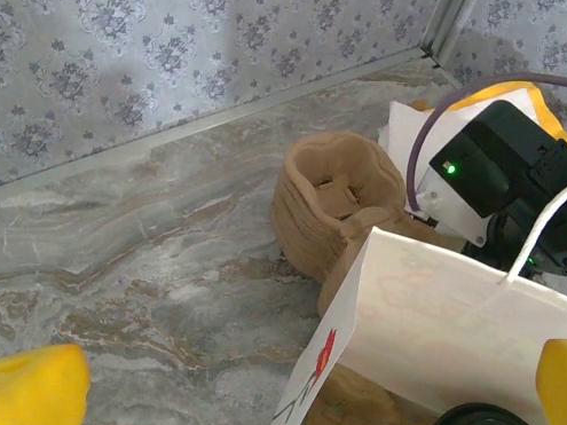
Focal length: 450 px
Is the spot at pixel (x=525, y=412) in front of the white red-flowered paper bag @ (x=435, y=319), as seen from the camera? No
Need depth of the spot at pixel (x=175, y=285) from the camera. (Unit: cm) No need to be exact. 48 cm
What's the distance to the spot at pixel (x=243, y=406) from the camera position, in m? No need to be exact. 0.42 m
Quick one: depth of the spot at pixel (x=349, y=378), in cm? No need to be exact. 39 cm
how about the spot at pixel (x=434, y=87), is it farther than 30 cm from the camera Yes
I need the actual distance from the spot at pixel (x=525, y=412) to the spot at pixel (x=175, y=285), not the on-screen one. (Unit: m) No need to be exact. 0.34 m
